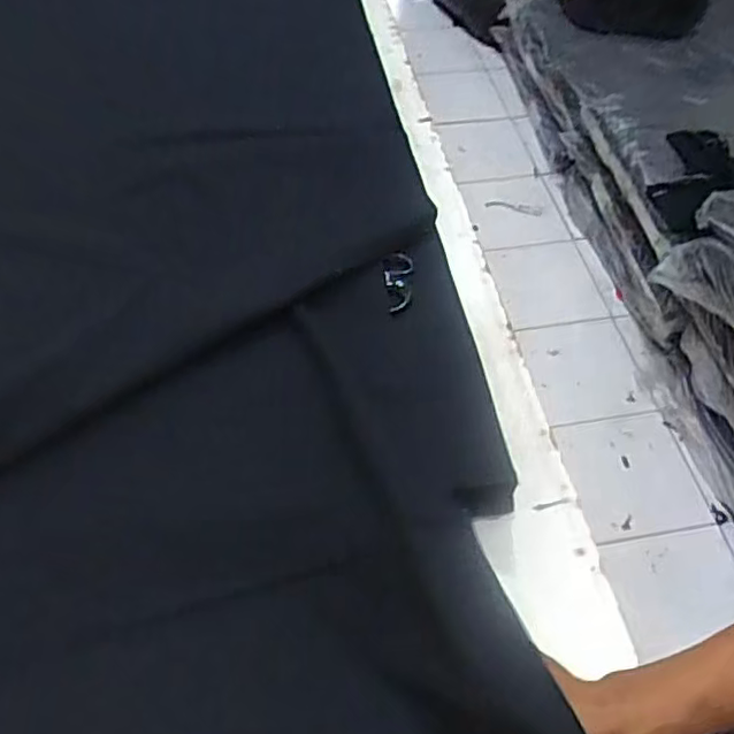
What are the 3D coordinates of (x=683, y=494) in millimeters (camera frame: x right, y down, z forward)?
(715, 287, 1561)

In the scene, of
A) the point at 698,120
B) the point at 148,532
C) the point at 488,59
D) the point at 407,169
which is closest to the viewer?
the point at 148,532

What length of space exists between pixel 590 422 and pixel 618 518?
0.830ft

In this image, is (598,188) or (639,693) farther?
(598,188)

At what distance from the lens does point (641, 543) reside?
1502 millimetres

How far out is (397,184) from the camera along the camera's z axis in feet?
3.432

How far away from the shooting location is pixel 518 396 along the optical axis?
28.25 inches

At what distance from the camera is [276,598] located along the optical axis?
0.554m

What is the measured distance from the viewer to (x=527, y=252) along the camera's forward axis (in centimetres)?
195.3

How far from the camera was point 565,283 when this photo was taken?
1.881 m

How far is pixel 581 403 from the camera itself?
1.699 metres

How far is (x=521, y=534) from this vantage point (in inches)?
25.29

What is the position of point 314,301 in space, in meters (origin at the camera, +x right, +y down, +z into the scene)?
(-0.051, -0.063, 0.673)

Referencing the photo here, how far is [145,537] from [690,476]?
1.375 metres

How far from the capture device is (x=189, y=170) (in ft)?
2.825

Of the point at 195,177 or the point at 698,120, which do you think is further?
the point at 698,120

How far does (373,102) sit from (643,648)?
3.805ft

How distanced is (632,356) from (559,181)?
1.907ft

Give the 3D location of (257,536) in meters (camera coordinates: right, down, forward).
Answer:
(-0.091, 0.140, 0.572)

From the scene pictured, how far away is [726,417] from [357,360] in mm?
1195

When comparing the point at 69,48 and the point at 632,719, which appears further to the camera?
the point at 69,48

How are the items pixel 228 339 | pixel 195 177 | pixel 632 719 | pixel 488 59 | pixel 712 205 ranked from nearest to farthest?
pixel 632 719, pixel 228 339, pixel 195 177, pixel 712 205, pixel 488 59

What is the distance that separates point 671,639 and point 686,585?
0.396 feet
